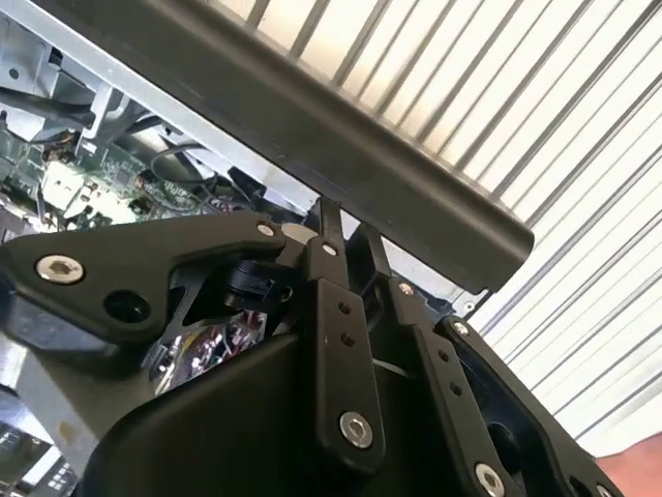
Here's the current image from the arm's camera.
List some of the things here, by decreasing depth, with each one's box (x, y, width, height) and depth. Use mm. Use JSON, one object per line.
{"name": "black cable", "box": [149, 143, 65, 41], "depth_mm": 348}
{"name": "black metal bar", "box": [455, 0, 139, 171], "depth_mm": 335}
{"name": "black metal bar", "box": [415, 0, 108, 143], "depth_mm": 327}
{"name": "black metal bar", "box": [374, 0, 82, 115], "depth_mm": 324}
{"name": "black metal bar", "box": [289, 0, 41, 59], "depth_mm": 307}
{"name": "black metal bar", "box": [331, 0, 61, 87], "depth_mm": 299}
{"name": "black cable", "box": [0, 87, 95, 43], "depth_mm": 262}
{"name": "black cable", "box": [126, 115, 37, 20], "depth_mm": 234}
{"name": "black metal bar", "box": [39, 0, 494, 293], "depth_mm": 169}

